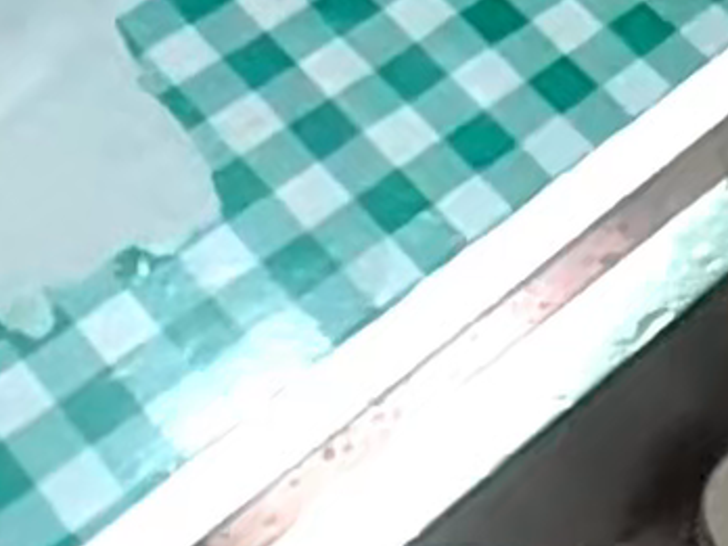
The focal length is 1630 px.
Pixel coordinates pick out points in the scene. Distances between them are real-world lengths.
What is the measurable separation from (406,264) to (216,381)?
0.093 m

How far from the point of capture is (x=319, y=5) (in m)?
0.788

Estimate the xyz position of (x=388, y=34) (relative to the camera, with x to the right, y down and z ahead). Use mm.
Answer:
(12, -113, 777)

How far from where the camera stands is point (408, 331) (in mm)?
646

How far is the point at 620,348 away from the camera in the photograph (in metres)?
0.644

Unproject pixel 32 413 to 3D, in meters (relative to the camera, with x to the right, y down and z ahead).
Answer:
(-0.132, 0.056, 0.692)

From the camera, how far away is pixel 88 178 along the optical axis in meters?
0.742

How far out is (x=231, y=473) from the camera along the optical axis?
62.3 centimetres

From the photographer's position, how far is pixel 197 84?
2.510ft

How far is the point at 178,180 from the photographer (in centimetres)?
73.7

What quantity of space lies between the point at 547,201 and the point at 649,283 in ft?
0.185

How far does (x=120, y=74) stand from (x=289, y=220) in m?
0.115

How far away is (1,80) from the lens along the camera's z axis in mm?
773

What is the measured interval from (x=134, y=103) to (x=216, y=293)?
0.108m

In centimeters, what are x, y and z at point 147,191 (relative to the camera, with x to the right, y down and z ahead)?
(-9.3, -3.6, 73.6)

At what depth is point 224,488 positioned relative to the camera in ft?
2.036
